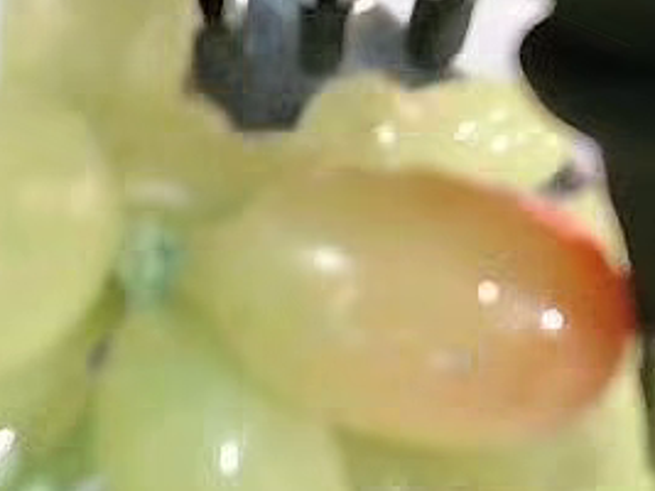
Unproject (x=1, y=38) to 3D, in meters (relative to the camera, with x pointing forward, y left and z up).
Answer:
(0.075, 0.033, 0.021)

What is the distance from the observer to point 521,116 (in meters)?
0.09

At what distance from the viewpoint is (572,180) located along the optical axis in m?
0.12

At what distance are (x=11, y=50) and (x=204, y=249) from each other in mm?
29

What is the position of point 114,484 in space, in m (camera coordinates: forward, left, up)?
(0.061, 0.017, -0.019)

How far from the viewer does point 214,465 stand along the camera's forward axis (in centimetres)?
5.9

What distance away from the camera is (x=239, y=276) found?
0.07 m

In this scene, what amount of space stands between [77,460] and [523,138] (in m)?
0.06

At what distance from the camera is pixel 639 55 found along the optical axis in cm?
5.3

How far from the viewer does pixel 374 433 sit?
6.4 centimetres

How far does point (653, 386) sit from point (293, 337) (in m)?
0.03

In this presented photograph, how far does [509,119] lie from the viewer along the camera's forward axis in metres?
0.09

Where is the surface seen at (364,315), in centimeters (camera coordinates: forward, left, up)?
(5.8, -0.3, -0.5)

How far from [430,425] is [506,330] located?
0.01 meters

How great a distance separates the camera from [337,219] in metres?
0.06

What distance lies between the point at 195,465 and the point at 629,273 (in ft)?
0.12

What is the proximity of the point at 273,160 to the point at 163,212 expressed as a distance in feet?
0.05

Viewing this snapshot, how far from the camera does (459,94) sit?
9.6cm
